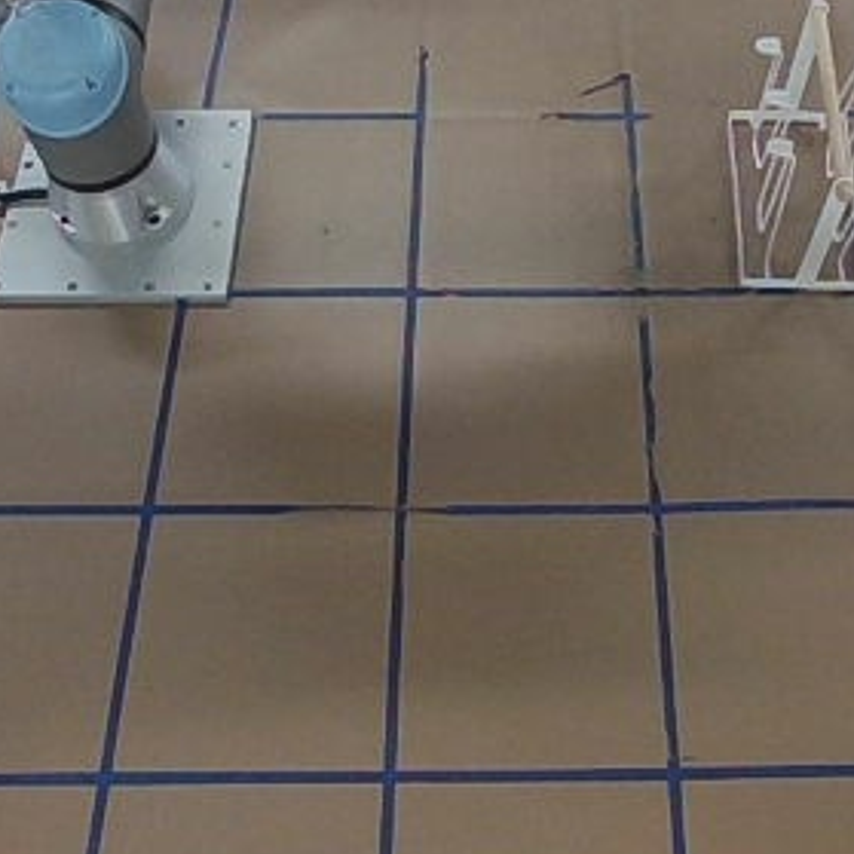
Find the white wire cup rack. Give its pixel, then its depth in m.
(809, 172), 1.237 m
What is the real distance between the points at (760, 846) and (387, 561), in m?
0.397
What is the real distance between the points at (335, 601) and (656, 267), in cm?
47.4
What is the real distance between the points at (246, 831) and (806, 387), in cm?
65.2
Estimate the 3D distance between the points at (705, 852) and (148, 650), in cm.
50.7
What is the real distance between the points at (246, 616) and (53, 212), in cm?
49.3
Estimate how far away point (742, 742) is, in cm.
95.5
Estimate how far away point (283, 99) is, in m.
1.311
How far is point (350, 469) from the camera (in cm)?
108.2
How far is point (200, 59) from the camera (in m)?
1.342
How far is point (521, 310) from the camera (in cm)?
116.7
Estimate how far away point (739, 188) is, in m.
1.235
